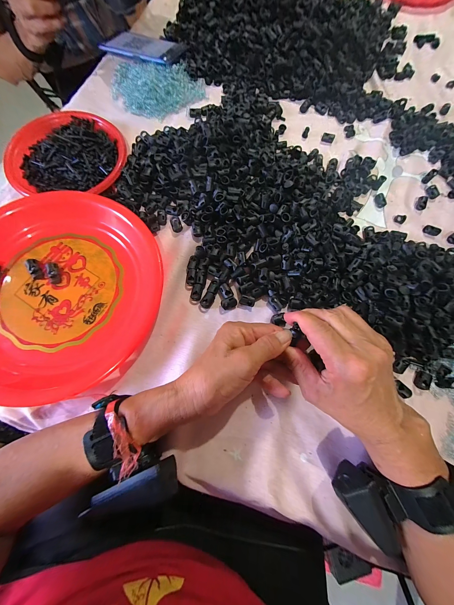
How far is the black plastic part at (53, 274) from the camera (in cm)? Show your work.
Edge pixels: (51, 261), (55, 285)
Real size parallel to the image plane ≈ 3.0 cm
Size in the image = sqrt((55 - 51)^2 + (285 - 261)^2) = 24 px
Focal length ≈ 210 px
Distance = focal length * real size / size in the image = 210 * 3.0 / 24 = 26.2 cm
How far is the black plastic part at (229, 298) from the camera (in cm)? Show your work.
Edge pixels: (222, 284), (234, 308)
Real size parallel to the image plane ≈ 3.5 cm
Size in the image = sqrt((234 - 222)^2 + (308 - 284)^2) = 27 px
Distance = focal length * real size / size in the image = 210 * 3.5 / 27 = 27.2 cm
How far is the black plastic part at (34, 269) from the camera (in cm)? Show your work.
Edge pixels: (30, 258), (40, 279)
Real size parallel to the image plane ≈ 3.0 cm
Size in the image = sqrt((40 - 30)^2 + (279 - 258)^2) = 23 px
Distance = focal length * real size / size in the image = 210 * 3.0 / 23 = 27.4 cm
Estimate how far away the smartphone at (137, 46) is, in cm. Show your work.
Edge pixels: (102, 44), (178, 61)
Real size parallel to the image plane ≈ 14.7 cm
Size in the image = sqrt((178 - 102)^2 + (61 - 44)^2) = 78 px
Distance = focal length * real size / size in the image = 210 * 14.7 / 78 = 39.6 cm
